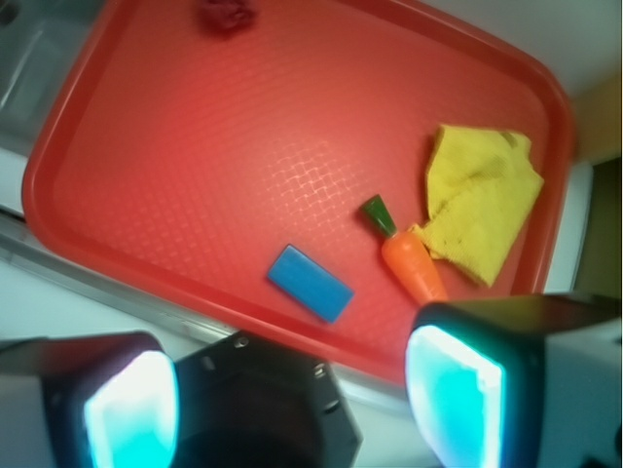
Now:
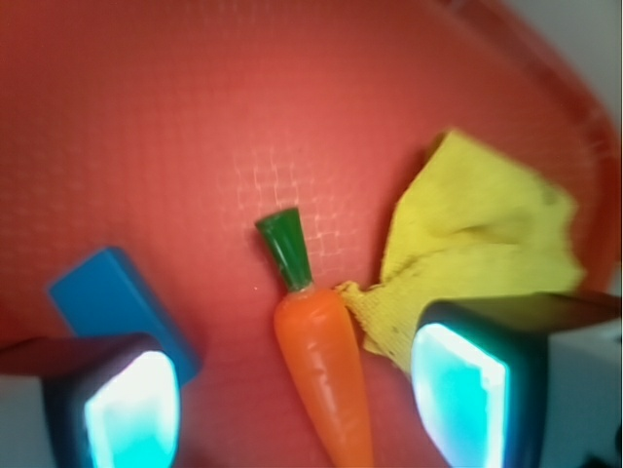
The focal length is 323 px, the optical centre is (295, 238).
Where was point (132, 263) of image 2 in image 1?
[299, 249]
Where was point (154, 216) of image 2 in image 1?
[300, 221]
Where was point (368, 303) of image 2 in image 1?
[427, 233]
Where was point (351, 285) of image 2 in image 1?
[415, 226]
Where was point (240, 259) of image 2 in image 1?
[352, 230]
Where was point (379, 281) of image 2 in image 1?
[429, 219]
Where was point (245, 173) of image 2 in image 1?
[339, 183]
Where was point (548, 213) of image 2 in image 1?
[513, 152]
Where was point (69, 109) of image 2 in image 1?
[233, 177]
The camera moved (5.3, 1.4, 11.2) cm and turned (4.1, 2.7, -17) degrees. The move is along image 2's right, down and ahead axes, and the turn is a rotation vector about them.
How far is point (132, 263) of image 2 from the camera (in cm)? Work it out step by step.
In image 1: (299, 249)
Lens distortion: small
Corrected for the turn = (299, 249) rotated by (-4.1, -2.7, 17) degrees = (277, 270)
Disparity in x = 277 − 132 = 145 px
Pixels from centre = 277 − 295 = -18 px
Depth = (focal length × move right − pixels from centre × move ahead) / disparity = (323 × 5.3 − (-18) × 11.2) / 145 = (1711.9 − (-201.6)) / 145 = 1913.5 / 145 = 13.2 cm
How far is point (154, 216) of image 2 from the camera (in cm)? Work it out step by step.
In image 1: (300, 221)
Lens distortion: small
Corrected for the turn = (300, 221) rotated by (-4.1, -2.7, 17) degrees = (286, 244)
Disparity in x = 286 − 154 = 132 px
Pixels from centre = 286 − 295 = -9 px
Depth = (focal length × move right − pixels from centre × move ahead) / disparity = (323 × 5.3 − (-9) × 11.2) / 132 = (1711.9 − (-100.8)) / 132 = 1812.7 / 132 = 13.7 cm
